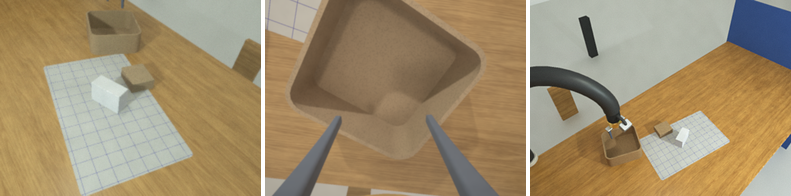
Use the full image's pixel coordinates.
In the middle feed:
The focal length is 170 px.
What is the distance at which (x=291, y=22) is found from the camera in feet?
0.695

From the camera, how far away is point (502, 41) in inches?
9.38

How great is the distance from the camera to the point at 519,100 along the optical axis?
0.281m

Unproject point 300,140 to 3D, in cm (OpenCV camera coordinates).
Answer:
(-17.2, 7.6, 29.7)

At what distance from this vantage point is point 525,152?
0.328m

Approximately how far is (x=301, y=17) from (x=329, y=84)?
0.099 meters

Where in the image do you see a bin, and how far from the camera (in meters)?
(380, 64), 0.241 meters

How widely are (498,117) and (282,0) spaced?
367 millimetres

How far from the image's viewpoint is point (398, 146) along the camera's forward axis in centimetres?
24.4

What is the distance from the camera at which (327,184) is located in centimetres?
142.7

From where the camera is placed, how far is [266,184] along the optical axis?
4.594 ft

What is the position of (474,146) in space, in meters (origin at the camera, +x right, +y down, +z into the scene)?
(0.141, 0.085, 0.318)

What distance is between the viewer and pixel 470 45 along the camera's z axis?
169mm

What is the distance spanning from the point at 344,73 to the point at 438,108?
14.2 cm
